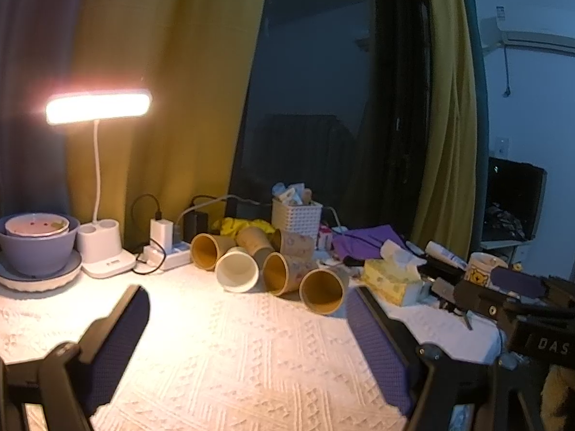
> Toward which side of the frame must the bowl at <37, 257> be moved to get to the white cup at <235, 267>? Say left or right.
right
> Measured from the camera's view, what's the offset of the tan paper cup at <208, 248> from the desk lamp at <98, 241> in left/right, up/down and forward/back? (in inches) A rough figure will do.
right 8 inches, then down 1 inch, then forward 3 inches
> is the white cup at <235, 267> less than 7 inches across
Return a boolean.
true
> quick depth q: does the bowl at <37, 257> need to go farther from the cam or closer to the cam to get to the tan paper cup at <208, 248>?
farther
